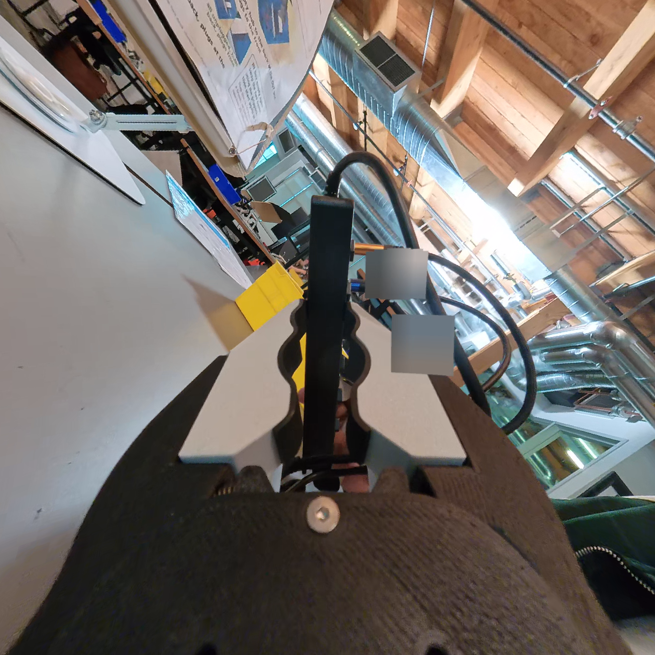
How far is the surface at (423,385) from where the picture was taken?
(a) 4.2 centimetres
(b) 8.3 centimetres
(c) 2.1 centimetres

b

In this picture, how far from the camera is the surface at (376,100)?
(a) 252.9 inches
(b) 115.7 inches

b

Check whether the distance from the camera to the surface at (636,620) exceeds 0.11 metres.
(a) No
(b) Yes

b

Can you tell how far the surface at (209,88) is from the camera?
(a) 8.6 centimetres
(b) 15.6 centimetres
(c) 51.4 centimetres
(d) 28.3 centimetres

d

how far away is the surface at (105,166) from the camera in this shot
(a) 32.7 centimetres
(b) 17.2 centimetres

a

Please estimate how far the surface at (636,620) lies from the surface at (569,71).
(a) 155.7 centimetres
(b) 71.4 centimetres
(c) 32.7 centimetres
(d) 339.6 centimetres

d

